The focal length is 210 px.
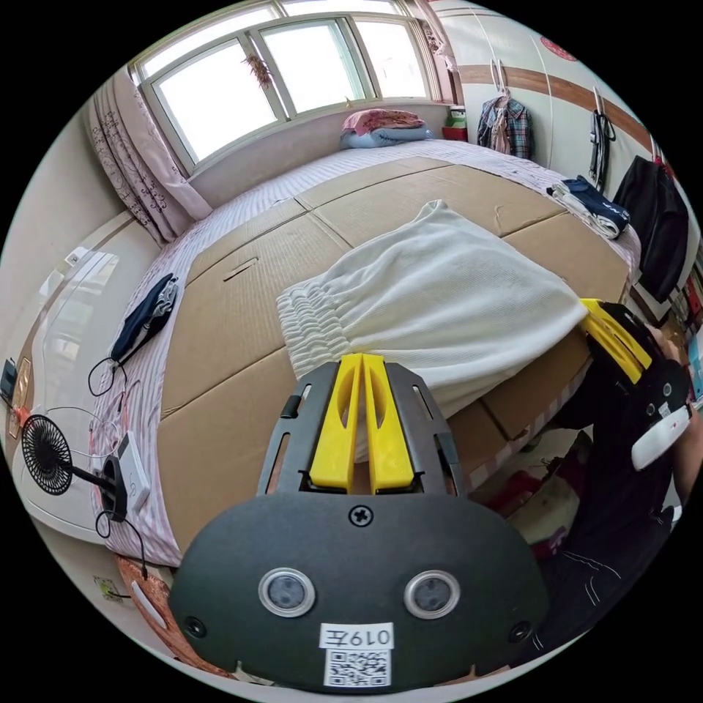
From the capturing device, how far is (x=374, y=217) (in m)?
0.544

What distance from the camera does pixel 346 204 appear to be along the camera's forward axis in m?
0.644

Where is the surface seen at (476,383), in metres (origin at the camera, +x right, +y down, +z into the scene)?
(0.151, 0.032, 0.228)

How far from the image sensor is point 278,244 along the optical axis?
0.609m

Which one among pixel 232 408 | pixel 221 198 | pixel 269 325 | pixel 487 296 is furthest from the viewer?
pixel 221 198

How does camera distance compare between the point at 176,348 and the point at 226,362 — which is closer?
the point at 226,362

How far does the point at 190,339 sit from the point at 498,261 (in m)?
0.753

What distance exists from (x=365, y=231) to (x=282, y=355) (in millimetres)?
406

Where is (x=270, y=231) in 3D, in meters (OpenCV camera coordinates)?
(-0.334, -0.504, 0.697)

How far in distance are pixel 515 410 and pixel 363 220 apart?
616 mm

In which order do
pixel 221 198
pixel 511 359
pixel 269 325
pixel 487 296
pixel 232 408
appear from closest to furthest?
pixel 511 359 → pixel 487 296 → pixel 232 408 → pixel 269 325 → pixel 221 198

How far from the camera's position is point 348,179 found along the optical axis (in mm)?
825

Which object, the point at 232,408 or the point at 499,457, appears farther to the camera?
the point at 232,408

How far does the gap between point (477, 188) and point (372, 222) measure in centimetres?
47.9

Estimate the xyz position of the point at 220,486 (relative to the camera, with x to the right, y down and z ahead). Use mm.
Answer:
(-225, 218, 264)

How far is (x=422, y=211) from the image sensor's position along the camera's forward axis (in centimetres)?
46.0

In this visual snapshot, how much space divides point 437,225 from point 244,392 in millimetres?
526

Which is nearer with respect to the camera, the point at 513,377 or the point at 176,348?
the point at 513,377

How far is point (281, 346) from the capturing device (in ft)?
1.242

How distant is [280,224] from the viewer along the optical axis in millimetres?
710

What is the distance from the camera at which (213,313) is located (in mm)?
508

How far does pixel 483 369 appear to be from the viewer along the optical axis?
21.9 cm

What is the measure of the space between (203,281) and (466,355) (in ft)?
2.936
